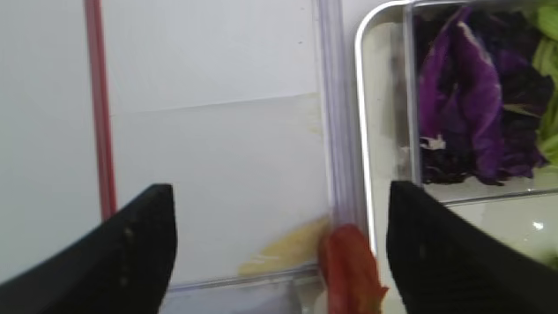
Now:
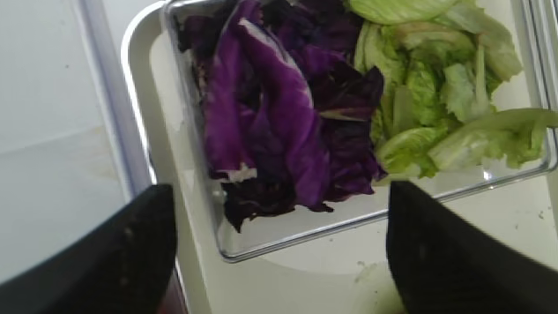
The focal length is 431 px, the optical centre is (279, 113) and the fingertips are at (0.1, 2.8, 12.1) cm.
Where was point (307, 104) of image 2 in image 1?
[497, 95]
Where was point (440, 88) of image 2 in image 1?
out of view
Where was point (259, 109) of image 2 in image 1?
[451, 96]
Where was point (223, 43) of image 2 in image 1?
[440, 39]
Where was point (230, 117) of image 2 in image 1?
[432, 98]
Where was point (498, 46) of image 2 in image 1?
out of view
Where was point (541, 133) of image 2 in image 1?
out of view
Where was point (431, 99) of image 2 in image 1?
out of view
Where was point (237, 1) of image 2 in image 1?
[459, 7]
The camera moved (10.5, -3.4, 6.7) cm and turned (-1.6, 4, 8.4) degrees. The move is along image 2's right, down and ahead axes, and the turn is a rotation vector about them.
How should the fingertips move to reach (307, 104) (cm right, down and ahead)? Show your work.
Match in image 1: (497, 95)
Lens distortion: small
With the camera's turn undone = (497, 95) rotated by (1.6, -4, -8.4) degrees = (455, 55)
Shift in x = 455 − 307 = 148 px
Pixels from centre = 455 − 279 = 176 px
Depth = (focal length × move right − pixels from centre × move ahead) ÷ shift = (431 × 10.5 − 176 × 6.7) ÷ 148 = (4525.5 − 1179.2) ÷ 148 = 3346.3 ÷ 148 = 22.6 cm
Right of the camera = (x − centre x) × depth ÷ focal length = (307 − 279) × 22.6 ÷ 431 = 1.5 cm
Down from the camera = (y − centre y) × depth ÷ focal length = (104 − 113) × 22.6 ÷ 431 = -0.5 cm
From the fingertips = (right, down, depth) − fingertips = (1.5, -0.5, 22.6) − (0.1, 2.8, 12.1) = (1.4, -3.3, 10.5) cm
Would the fingertips close on that exact spot? no
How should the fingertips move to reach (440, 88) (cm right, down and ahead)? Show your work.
Match in image 1: out of view, so can't triangulate
Depth ≈ 25.5 cm
Right of the camera = (x − centre x) × depth ÷ focal length = (440 − 279) × 25.5 ÷ 431 = 9.5 cm
Down from the camera = (y − centre y) × depth ÷ focal length = (88 − 113) × 25.5 ÷ 431 = -1.5 cm
From the fingertips = (right, down, depth) − fingertips = (9.5, -1.5, 25.5) − (0.1, 2.8, 12.1) = (9.4, -4.3, 13.4) cm
Would the fingertips close on that exact spot? no
